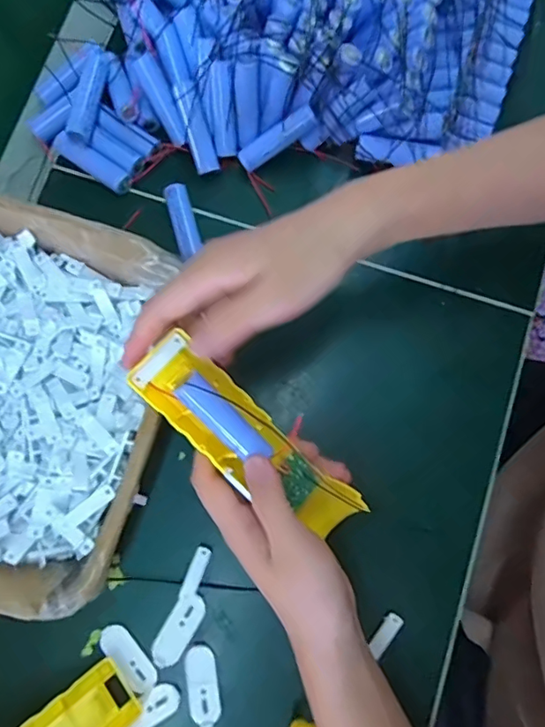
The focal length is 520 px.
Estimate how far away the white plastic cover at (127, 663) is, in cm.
35.3
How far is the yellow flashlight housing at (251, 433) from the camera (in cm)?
30.9
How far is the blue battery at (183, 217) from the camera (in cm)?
40.1
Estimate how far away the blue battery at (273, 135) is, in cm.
39.5
